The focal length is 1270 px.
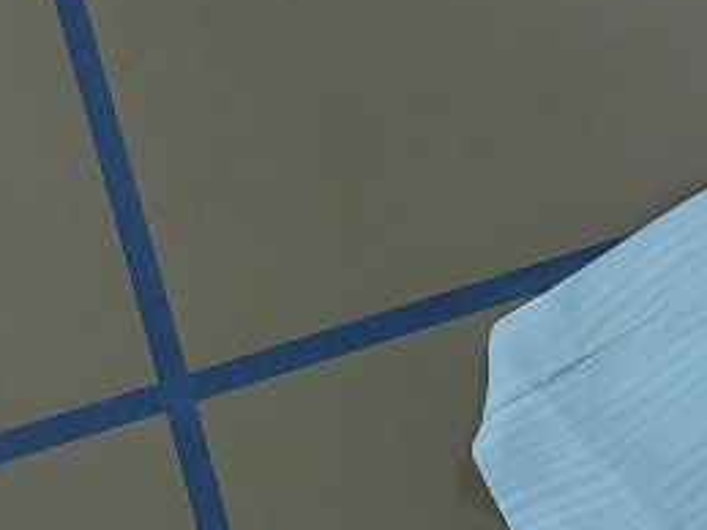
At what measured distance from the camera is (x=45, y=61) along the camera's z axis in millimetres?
461

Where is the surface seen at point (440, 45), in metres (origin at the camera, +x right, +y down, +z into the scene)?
(0.032, -0.080, 0.457)

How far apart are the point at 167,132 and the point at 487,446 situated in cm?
15.6

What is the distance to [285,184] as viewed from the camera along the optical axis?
1.474ft

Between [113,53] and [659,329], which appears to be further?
[113,53]

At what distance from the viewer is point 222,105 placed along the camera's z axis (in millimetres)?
456

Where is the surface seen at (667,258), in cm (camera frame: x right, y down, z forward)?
(11.0, -0.2, 43.6)

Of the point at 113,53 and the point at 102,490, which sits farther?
the point at 113,53

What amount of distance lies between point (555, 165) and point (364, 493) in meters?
0.131

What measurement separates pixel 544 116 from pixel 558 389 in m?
0.098

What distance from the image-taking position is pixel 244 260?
1.458ft

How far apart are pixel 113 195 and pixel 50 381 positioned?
6.6cm

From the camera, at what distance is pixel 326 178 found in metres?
0.449

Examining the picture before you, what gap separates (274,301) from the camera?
441 millimetres

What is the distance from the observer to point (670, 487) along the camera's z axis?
0.422 meters

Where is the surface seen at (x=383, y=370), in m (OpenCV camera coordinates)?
(0.010, 0.036, 0.435)

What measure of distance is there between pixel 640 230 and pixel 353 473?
0.129 metres

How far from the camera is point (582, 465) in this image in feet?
1.392

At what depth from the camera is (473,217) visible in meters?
0.445

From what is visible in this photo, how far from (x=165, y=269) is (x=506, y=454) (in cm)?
13.2
